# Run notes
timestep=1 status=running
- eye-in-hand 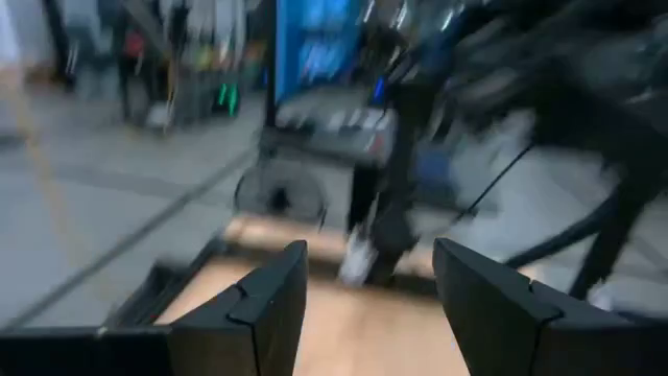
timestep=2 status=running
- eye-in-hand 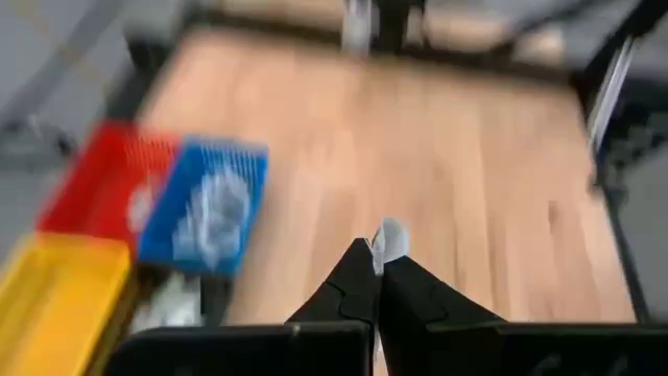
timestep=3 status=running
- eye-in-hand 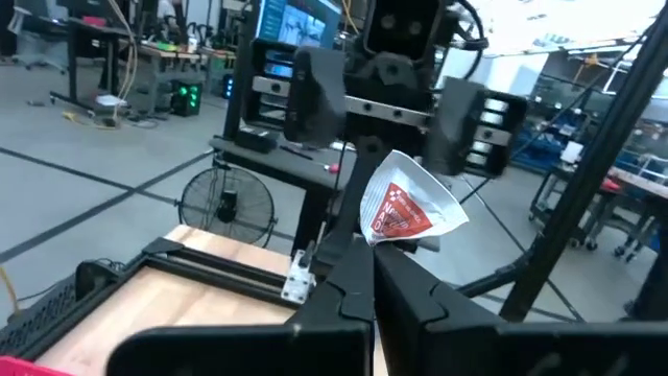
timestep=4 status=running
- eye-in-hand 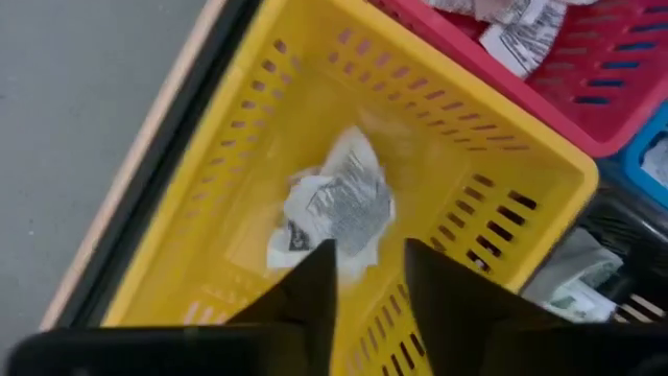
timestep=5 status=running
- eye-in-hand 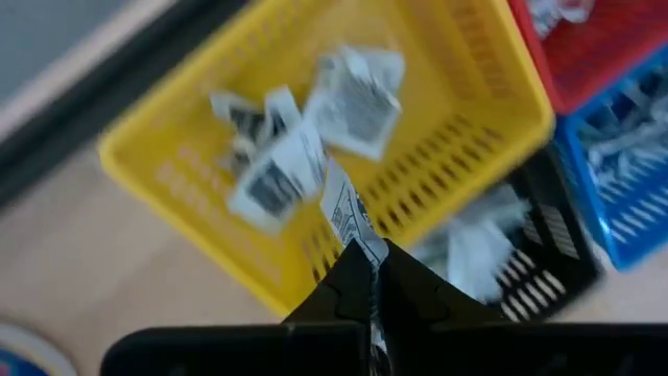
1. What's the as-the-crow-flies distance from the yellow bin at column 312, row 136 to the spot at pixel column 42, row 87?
approx. 12.0 cm
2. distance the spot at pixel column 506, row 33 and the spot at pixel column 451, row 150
approx. 5.9 cm
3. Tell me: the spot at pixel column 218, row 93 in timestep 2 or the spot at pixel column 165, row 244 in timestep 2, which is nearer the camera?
the spot at pixel column 165, row 244 in timestep 2
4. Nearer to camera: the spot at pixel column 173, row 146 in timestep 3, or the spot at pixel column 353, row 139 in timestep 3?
the spot at pixel column 353, row 139 in timestep 3
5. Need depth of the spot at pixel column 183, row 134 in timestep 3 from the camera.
approx. 407.8 cm
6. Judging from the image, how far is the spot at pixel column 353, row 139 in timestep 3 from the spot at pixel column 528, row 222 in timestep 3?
approx. 469.3 cm
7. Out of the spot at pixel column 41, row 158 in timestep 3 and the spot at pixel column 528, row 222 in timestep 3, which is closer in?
the spot at pixel column 41, row 158 in timestep 3
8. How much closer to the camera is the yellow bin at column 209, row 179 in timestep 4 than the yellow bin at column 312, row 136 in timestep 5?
5.1 cm
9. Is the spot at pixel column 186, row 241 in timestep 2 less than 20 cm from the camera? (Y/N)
N
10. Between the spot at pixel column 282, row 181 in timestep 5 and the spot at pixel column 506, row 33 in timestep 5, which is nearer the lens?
the spot at pixel column 506, row 33 in timestep 5
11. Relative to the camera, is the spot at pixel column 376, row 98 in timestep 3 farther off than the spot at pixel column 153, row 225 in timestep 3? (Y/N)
N
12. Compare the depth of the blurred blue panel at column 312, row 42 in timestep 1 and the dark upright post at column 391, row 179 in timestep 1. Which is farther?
the blurred blue panel
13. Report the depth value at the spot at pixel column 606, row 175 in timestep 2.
approx. 52.2 cm
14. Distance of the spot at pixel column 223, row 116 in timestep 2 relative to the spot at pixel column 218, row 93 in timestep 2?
approx. 5.0 cm
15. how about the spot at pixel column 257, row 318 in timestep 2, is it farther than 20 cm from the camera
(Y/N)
Y
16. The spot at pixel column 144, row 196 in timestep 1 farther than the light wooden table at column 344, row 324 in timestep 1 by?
approx. 199.7 cm
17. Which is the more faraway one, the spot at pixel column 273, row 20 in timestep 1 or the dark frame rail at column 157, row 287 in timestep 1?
the spot at pixel column 273, row 20 in timestep 1
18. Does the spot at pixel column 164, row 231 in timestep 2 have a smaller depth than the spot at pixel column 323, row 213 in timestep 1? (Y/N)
Y
